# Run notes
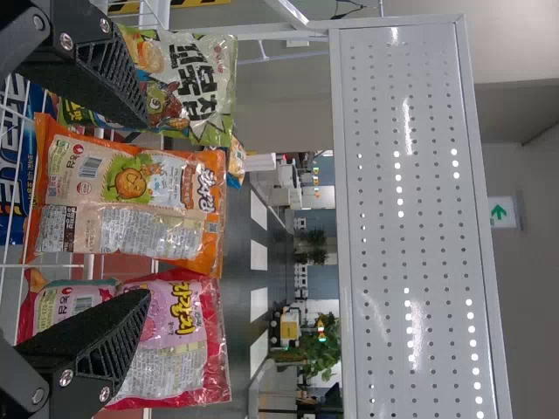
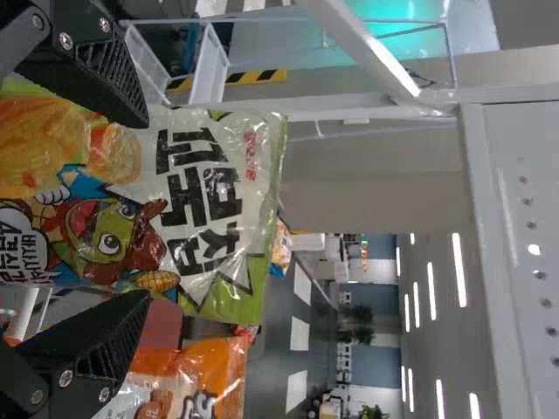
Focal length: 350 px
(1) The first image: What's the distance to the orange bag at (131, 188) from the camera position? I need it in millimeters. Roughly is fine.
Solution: 390 mm
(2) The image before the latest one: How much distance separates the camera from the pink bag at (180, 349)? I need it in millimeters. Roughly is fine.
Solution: 392 mm
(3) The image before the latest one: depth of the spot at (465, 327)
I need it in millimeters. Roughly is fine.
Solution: 405 mm
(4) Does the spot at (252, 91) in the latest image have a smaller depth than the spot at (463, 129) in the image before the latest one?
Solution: Nope
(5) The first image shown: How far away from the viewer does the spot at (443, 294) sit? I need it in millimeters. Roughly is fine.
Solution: 414 mm
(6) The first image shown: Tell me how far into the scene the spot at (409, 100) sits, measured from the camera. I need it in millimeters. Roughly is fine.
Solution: 459 mm
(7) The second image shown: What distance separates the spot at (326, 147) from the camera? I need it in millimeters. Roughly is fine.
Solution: 1614 mm
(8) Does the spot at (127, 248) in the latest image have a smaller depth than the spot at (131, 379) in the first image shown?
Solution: Yep
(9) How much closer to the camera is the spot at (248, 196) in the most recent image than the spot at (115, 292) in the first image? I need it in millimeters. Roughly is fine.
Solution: 130 mm
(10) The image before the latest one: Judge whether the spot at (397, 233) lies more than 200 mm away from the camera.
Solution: Yep
